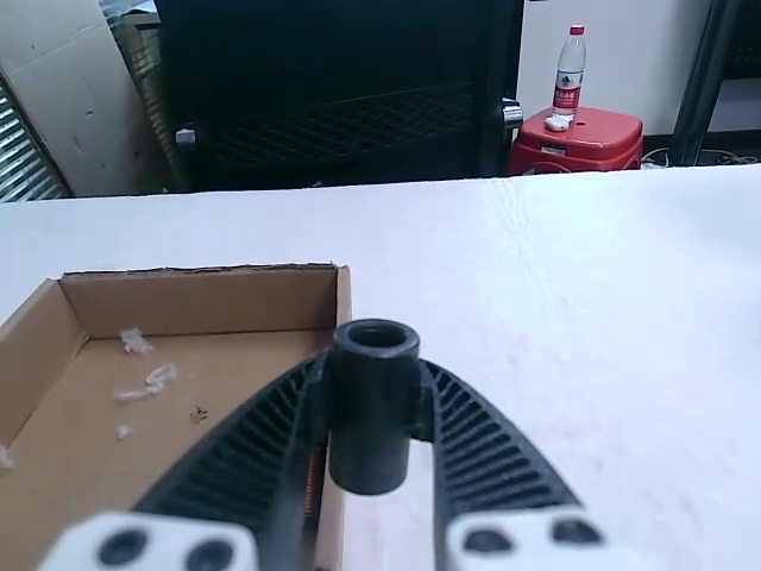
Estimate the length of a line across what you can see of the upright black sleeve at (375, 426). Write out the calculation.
True size ~ 4.3 cm
Endpoints: (375, 319), (375, 495)
Size in pixels = 495 - 319 = 176 px
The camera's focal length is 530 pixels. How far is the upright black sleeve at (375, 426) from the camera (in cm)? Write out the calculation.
Depth = focal length * true size / size in pixels = 530 * 4.3 / 176 = 12.9 cm
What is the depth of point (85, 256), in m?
0.412
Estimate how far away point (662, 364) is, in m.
0.276
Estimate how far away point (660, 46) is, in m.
1.874
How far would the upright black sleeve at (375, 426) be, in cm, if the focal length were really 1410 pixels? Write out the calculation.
Depth = focal length * true size / size in pixels = 1410 * 4.3 / 176 = 34.4 cm
